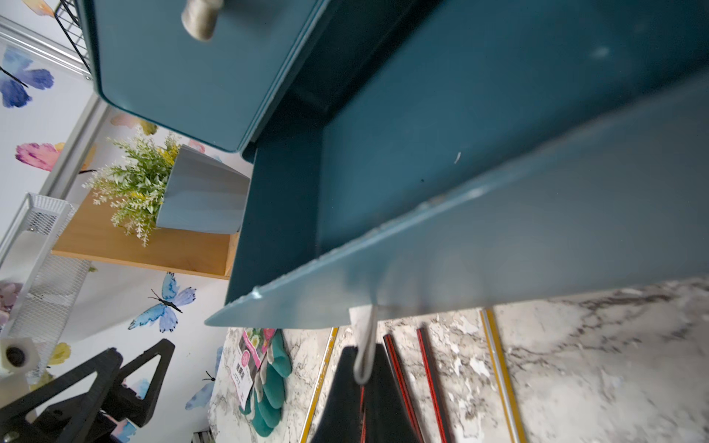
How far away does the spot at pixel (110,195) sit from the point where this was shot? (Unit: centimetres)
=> I'd estimate 35.9 centimetres.
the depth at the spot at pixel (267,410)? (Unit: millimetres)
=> Estimated at 319 millimetres.
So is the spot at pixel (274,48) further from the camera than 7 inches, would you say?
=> No.
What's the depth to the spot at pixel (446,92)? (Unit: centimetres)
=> 11.6 centimetres from the camera.
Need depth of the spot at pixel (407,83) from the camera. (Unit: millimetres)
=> Looks like 137 millimetres.
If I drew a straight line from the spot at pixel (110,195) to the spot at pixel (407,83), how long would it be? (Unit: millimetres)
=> It's about 446 millimetres.
